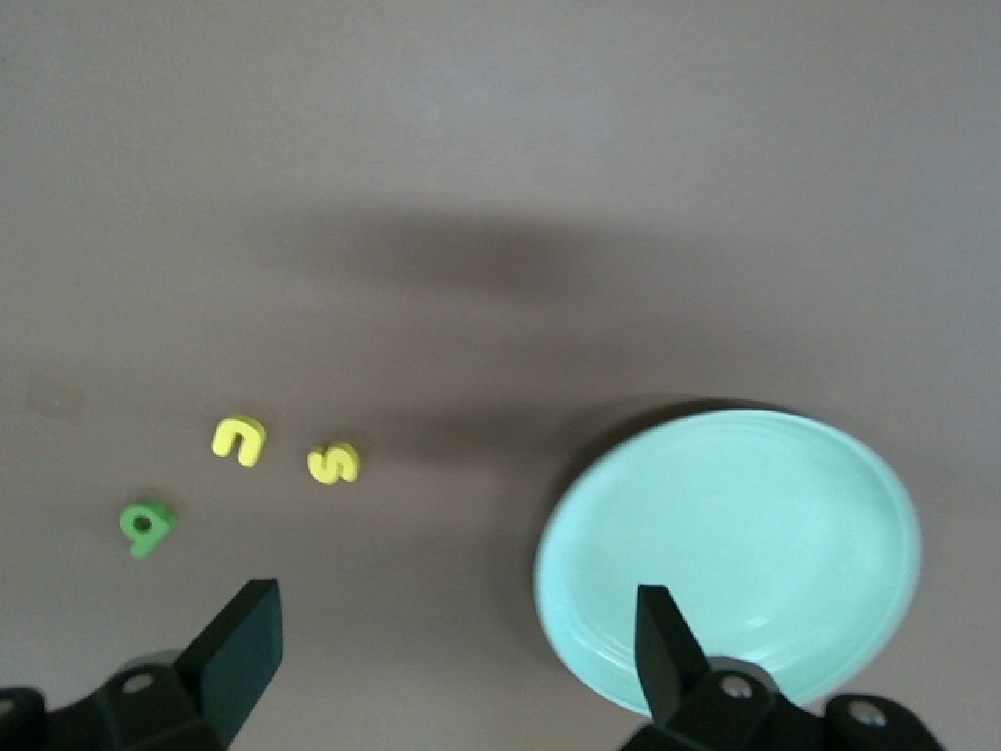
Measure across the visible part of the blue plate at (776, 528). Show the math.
True size ~ 20.0 cm
Edges: (535, 571), (919, 545)
Size in the image = sqrt((919 - 535)**2 + (571 - 545)**2) = 385 px
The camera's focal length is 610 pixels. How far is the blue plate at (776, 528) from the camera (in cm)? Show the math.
Distance from the camera = focal length * true size / size in the image = 610 * 20.0 / 385 = 31.7 cm
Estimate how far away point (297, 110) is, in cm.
27.2
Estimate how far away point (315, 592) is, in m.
0.357
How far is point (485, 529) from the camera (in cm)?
34.1
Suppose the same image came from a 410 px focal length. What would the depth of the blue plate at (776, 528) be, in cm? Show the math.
Distance from the camera = focal length * true size / size in the image = 410 * 20.0 / 385 = 21.3 cm
